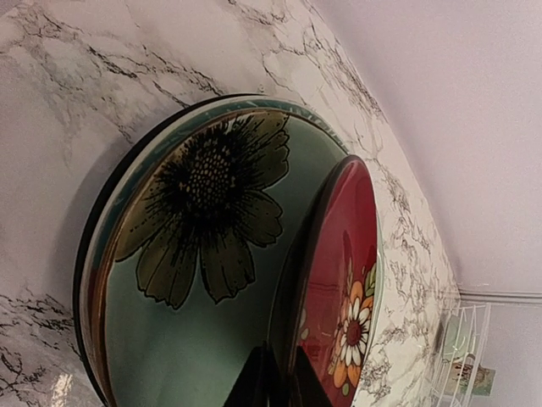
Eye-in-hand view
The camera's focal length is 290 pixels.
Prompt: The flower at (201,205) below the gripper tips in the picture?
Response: No.

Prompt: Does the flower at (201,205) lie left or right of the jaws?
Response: left

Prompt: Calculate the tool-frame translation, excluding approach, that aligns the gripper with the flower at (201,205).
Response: Left 3.1 cm and up 4.2 cm.

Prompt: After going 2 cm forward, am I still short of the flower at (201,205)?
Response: Yes.

